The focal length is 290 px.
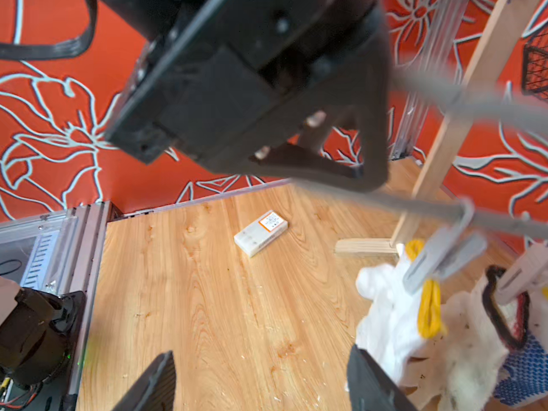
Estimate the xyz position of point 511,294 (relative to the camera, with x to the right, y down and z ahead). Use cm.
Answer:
(22.1, 7.8, 27.7)

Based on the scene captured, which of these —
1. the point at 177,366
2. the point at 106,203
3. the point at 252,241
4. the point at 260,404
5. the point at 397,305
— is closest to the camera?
the point at 397,305

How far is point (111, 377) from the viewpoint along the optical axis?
1.251 ft

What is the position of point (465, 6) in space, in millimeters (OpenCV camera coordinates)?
(367, -358, 565)

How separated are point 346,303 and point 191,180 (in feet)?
1.367

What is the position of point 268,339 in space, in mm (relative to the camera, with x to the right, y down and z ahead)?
(-9, 183, 418)

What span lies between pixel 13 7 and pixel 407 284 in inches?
23.31

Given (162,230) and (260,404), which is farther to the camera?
(162,230)

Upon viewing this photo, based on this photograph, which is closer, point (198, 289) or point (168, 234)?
point (198, 289)

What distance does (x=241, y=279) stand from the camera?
0.486 m

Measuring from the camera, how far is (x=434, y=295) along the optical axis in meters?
0.246

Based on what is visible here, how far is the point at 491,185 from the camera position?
0.561 m

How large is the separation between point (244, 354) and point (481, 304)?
29.2cm

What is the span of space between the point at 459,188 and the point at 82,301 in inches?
29.56

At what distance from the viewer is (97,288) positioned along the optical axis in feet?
1.556

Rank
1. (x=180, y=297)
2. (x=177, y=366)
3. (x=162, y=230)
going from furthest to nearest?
1. (x=162, y=230)
2. (x=180, y=297)
3. (x=177, y=366)

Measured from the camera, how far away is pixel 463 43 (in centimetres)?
59.3

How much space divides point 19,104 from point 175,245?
0.342m

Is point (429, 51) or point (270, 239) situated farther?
point (429, 51)

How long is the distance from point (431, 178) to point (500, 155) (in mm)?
249

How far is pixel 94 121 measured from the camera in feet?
1.686

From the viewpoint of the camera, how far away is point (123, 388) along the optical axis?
37.2 centimetres

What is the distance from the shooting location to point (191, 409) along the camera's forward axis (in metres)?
0.358
